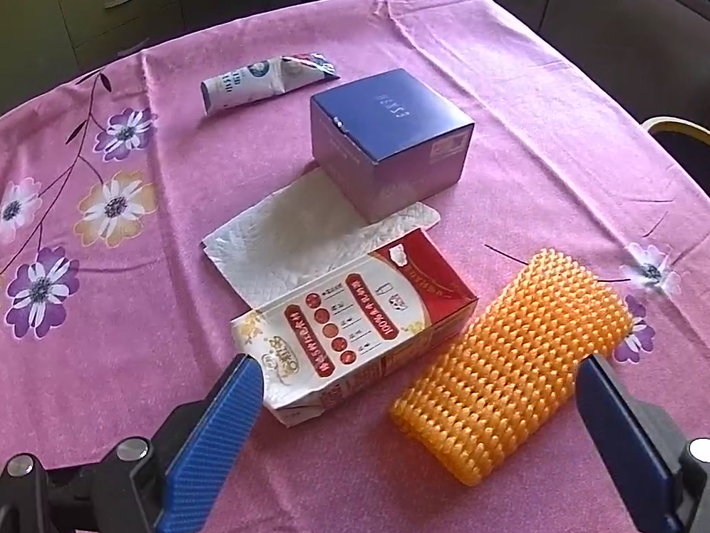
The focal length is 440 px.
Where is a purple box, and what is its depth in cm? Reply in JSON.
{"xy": [388, 139], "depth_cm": 24.9}
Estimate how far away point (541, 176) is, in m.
0.327
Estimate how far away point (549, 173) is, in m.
0.332
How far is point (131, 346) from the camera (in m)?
0.212
